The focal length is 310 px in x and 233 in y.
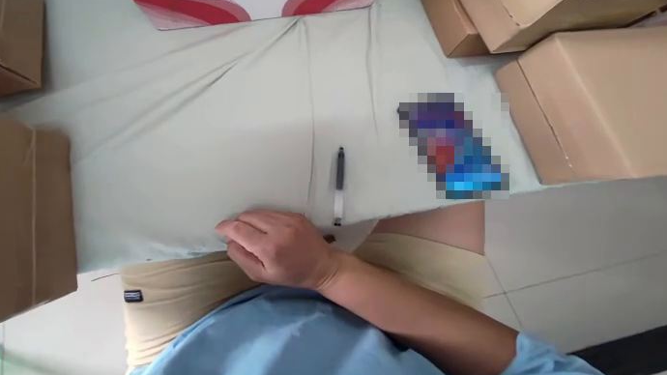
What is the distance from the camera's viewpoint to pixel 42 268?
298 mm

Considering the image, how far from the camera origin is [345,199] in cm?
38.5

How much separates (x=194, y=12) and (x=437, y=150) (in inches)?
16.65

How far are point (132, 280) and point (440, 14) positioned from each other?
63.2cm

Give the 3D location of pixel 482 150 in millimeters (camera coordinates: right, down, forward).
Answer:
(191, -65, 414)

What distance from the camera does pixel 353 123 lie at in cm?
39.2

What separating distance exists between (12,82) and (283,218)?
0.38 meters

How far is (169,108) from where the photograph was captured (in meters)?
0.36

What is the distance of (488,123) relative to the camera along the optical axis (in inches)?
15.71

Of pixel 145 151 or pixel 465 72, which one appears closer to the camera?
pixel 145 151

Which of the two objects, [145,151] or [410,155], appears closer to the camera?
[145,151]

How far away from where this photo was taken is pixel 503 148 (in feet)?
1.34

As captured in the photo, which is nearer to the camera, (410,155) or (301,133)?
(301,133)

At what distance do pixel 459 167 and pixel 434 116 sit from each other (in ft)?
0.31

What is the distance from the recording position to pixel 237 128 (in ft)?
1.22

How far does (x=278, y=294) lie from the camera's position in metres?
0.41

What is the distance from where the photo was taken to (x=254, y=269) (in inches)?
13.15

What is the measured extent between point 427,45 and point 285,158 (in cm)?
30.5

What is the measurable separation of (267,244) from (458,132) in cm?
29.6

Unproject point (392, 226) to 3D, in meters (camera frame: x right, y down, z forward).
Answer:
(0.091, 0.078, 0.542)

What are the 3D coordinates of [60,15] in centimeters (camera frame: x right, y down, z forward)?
(-41.7, -33.7, 35.7)
